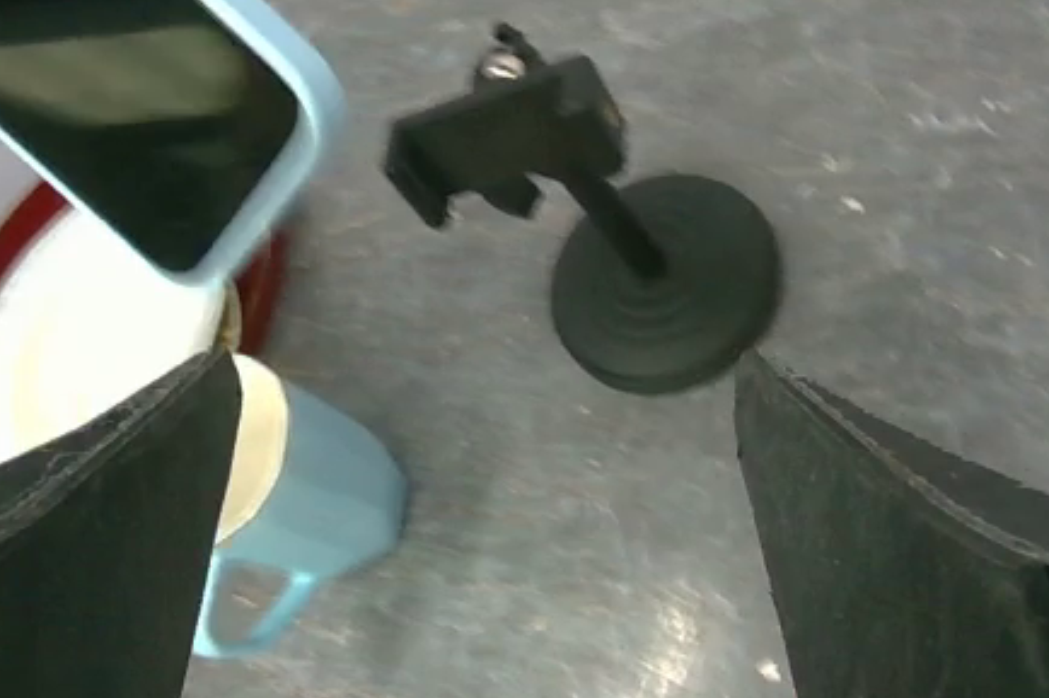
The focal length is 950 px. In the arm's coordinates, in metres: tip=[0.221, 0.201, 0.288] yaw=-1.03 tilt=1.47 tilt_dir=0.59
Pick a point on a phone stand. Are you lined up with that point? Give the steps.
Phone stand: pixel (665, 281)
Where the gripper would land if it went straight down: (828, 654)
Gap right in the image ≈ -0.038 m
Gap up in the image ≈ 0.160 m
Image right, in the arm's axes = (cos(yaw), sin(yaw)) = (cos(-1.03), sin(-1.03)) = (0.515, -0.857)
Image up, in the arm's axes = (-sin(yaw), cos(yaw)) = (0.857, 0.515)
Move = gap right × image right + gap up × image up = -0.038 × (0.515, -0.857) + 0.160 × (0.857, 0.515) = (0.118, 0.115) m
Goal = tip + move = (0.221, 0.201) + (0.118, 0.115) = (0.339, 0.316) m
Length of the move = √(0.118² + 0.115²) = 0.165 m
Lined up (within 0.02 m)? 0.165 ≥ 0.02, so no
